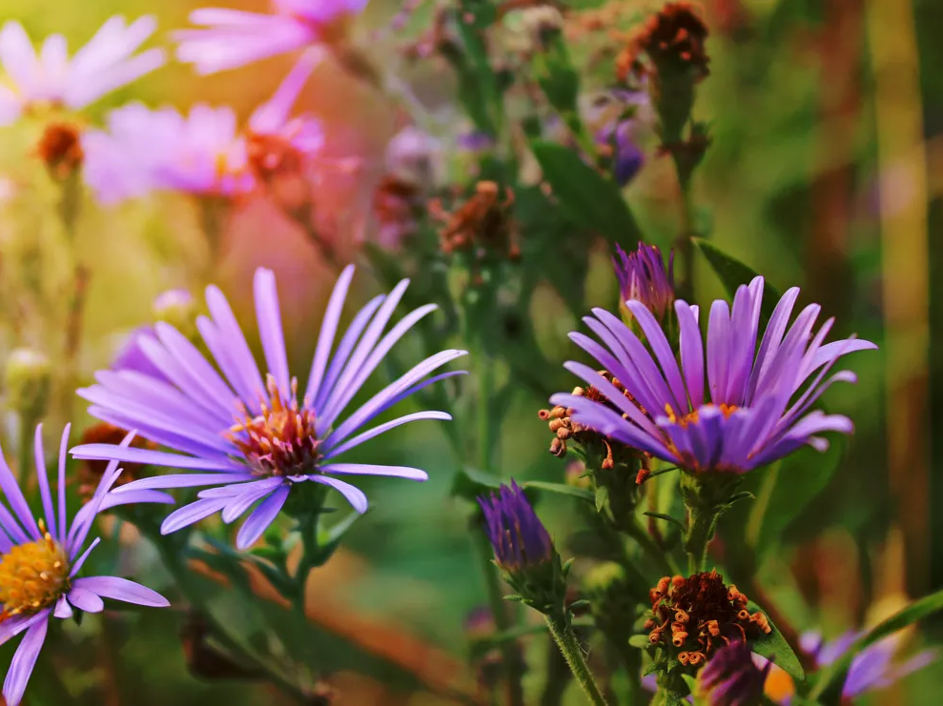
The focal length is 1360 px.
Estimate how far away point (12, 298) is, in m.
0.193
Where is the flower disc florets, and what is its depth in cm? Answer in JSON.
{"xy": [699, 618], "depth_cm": 12.1}
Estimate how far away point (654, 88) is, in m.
0.150
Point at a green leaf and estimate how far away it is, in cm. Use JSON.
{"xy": [587, 194], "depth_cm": 14.4}
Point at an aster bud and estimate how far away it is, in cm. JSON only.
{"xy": [523, 549], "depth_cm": 12.6}
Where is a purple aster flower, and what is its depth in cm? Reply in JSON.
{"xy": [259, 408], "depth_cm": 14.9}
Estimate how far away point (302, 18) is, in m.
0.178
